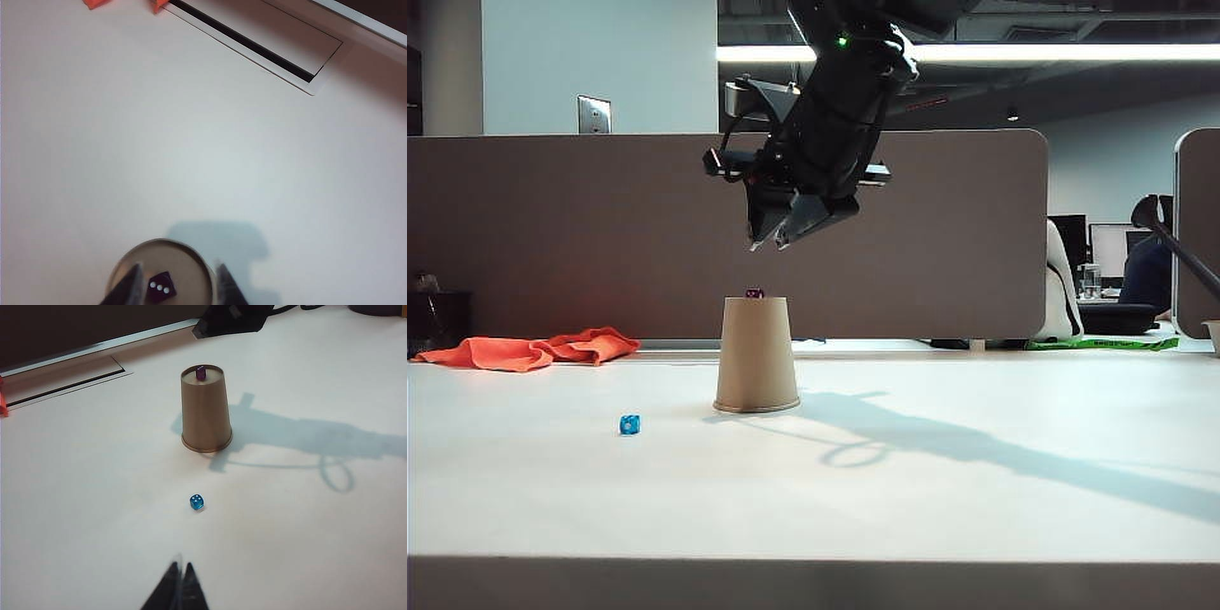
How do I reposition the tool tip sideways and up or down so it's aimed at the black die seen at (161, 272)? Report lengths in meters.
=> Left by 0.014 meters; down by 0.044 meters.
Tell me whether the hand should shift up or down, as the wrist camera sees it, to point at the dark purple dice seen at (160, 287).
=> Down.
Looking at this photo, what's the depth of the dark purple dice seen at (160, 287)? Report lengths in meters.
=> Roughly 0.138 meters.
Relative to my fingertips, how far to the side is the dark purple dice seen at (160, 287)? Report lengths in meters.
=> Left by 0.014 meters.
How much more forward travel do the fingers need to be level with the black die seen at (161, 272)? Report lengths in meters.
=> Roughly 0.028 meters.
